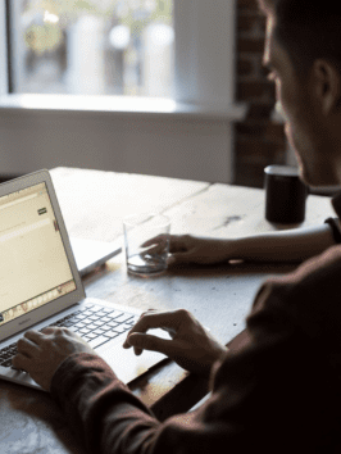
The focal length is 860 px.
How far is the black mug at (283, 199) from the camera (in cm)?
206.8
